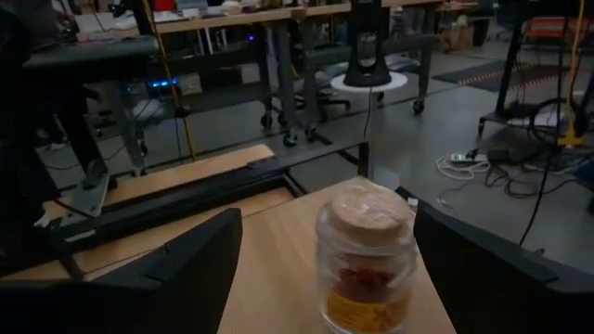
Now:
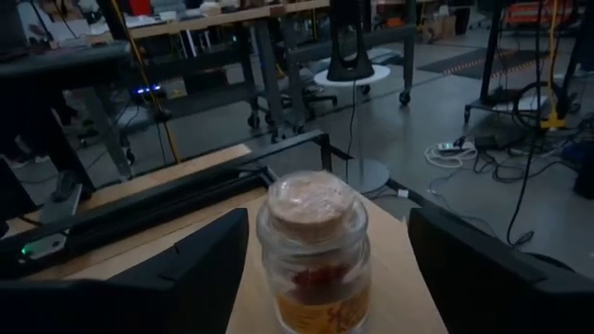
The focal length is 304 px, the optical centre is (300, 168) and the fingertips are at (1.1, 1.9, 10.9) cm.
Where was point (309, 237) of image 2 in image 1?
[365, 241]
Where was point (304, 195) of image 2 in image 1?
[364, 203]
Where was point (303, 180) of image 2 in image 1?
[361, 190]
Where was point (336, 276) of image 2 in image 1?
[382, 279]
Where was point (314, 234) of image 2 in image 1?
[370, 238]
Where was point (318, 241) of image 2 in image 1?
[373, 246]
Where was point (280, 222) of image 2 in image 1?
[343, 224]
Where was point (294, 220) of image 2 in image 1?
[357, 224]
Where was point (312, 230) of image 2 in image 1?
[369, 235]
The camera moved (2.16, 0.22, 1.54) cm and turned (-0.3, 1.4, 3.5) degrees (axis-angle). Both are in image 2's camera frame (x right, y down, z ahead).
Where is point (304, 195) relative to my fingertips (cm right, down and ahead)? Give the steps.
Match in image 1: (364, 203)
Lens distortion: small
With the camera's turn undone = (364, 203) rotated by (0.3, -1.4, -3.5) degrees = (358, 197)
Shift in x = 358 − 304 = 54 px
Pixels from centre = 358 − 300 = 58 px
Depth = (focal length × move right − pixels from centre × move ahead) / shift = (304 × 2.16 − 58 × 1.54) / 54 = (656.64 − 89.32) / 54 = 567.32 / 54 = 10.5 cm
Right of the camera = (x − centre x) × depth / focal length = (304 − 300) × 10.5 / 304 = 0.1 cm
Down from the camera = (y − centre y) × depth / focal length = (195 − 168) × 10.5 / 304 = 0.9 cm
Offset = (right, down, depth) − fingertips = (0.1, 0.9, 10.5) − (1.1, 1.9, 10.9) = (-1.0, -1.0, -0.4) cm
Is that point where the fingertips would close? yes
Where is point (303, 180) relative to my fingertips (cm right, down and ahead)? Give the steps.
Match in image 1: (361, 190)
Lens distortion: small
With the camera's turn undone = (361, 190) rotated by (0.3, -1.4, -3.5) degrees = (354, 185)
Shift in x = 354 − 303 = 51 px
Pixels from centre = 354 − 300 = 54 px
Depth = (focal length × move right − pixels from centre × move ahead) / shift = (304 × 2.16 − 54 × 1.54) / 51 = (656.64 − 83.16) / 51 = 573.48 / 51 = 11.2 cm
Right of the camera = (x − centre x) × depth / focal length = (303 − 300) × 11.2 / 304 = 0.1 cm
Down from the camera = (y − centre y) × depth / focal length = (180 − 168) × 11.2 / 304 = 0.4 cm
Offset = (right, down, depth) − fingertips = (0.1, 0.4, 11.2) − (1.1, 1.9, 10.9) = (-1.0, -1.5, 0.3) cm
Is that point where the fingertips would close? maybe
